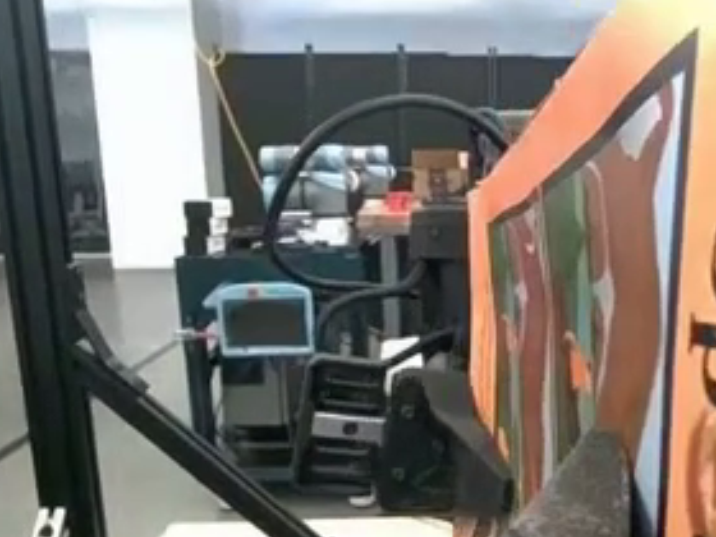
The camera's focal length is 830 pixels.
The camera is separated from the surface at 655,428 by 8.4cm.
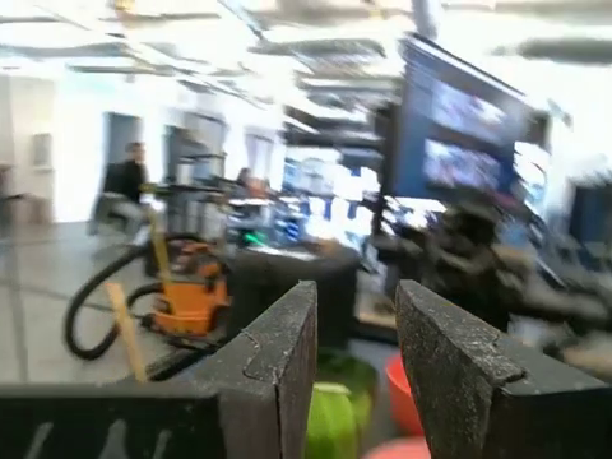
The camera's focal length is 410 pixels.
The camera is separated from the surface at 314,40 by 408.5cm.
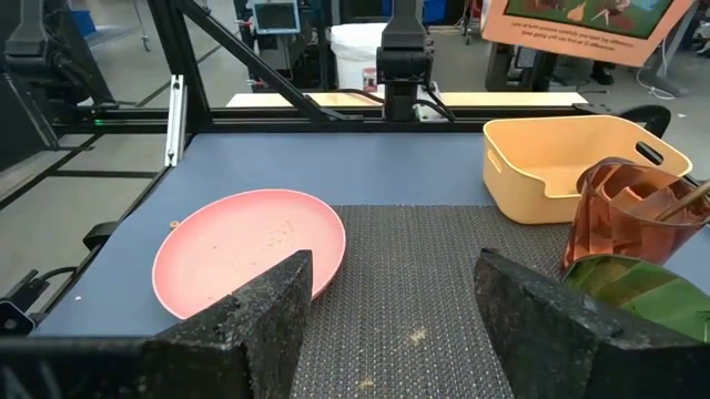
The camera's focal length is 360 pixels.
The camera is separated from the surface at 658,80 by 283.4cm.
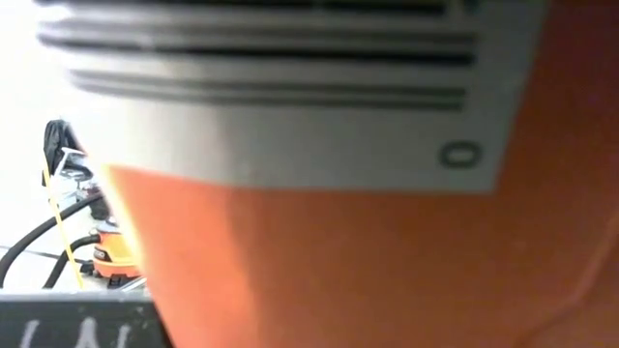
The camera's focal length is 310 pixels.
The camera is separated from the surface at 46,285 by 207.0cm.
